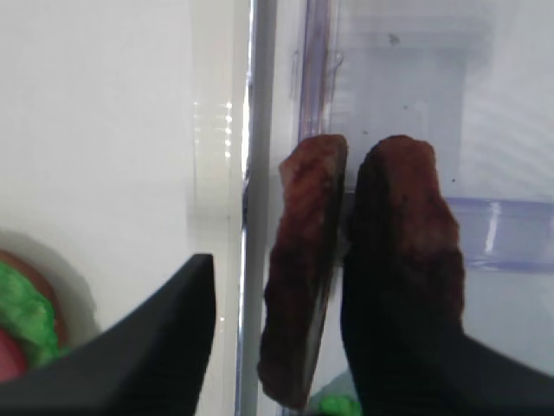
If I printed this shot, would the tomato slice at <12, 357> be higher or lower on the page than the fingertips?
Lower.
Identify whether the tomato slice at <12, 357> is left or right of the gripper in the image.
Left.
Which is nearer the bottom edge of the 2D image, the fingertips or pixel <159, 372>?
Pixel <159, 372>.
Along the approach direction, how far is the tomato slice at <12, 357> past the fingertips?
38 mm.
